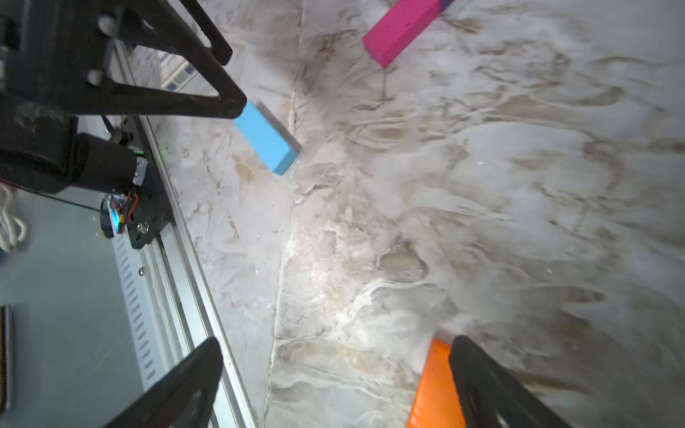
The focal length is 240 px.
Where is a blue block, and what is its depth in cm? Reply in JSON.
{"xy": [272, 147], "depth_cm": 23.1}
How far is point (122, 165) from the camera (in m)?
0.302
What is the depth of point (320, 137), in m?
0.230
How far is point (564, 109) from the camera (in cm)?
15.7
